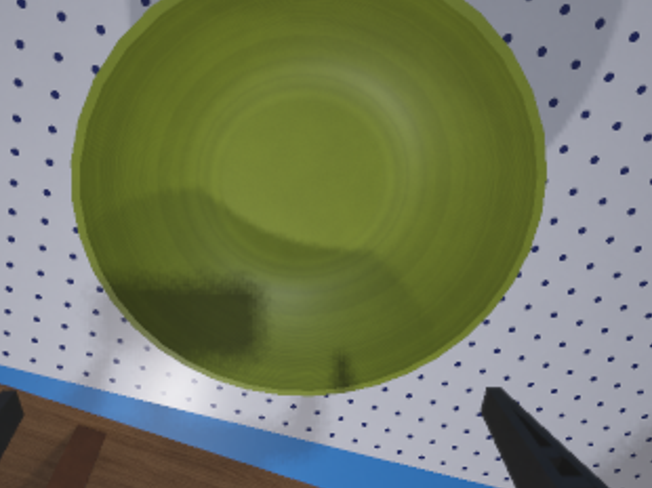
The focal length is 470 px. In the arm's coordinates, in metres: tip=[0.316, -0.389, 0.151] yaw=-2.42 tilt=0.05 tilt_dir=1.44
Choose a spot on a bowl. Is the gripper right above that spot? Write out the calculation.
Bowl: pixel (308, 171)
Going straight down, the gripper lands at: (272, 198)
Offset right in the picture: about 0.015 m
Offset up in the picture: about 0.011 m
Picture right, in the arm's axes = (cos(yaw), sin(yaw)) = (cos(-2.42), sin(-2.42)) = (-0.751, -0.661)
Picture up, in the arm's axes = (-sin(yaw), cos(yaw)) = (0.661, -0.751)
Move = offset right * picture right + offset up * picture up = 0.015 * (-0.751, -0.661) + 0.011 * (0.661, -0.751) = (-0.004, -0.018) m
Target = tip + move = (0.316, -0.389) + (-0.004, -0.018) = (0.312, -0.407) m
Length of the move = sqrt((-0.004)^2 + (-0.018)^2) = 0.018 m
Lined up (within 0.02 m)? 0.018 < 0.02, so yes
